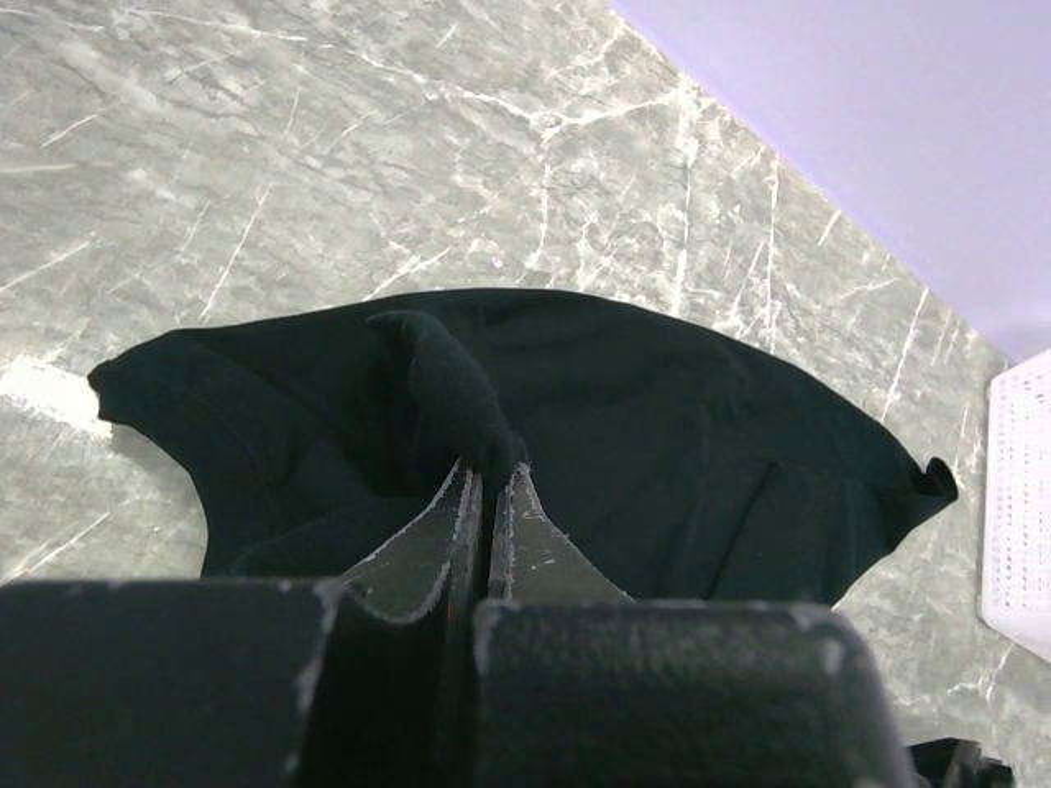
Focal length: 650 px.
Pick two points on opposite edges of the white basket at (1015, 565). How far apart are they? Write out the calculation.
True span ~ 28.4 cm
Opposite edges: (1016, 366), (1016, 641)
Span in pixels = 641 - 366 = 275 px
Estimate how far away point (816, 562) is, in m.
0.498
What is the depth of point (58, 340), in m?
0.294
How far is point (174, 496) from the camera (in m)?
0.304
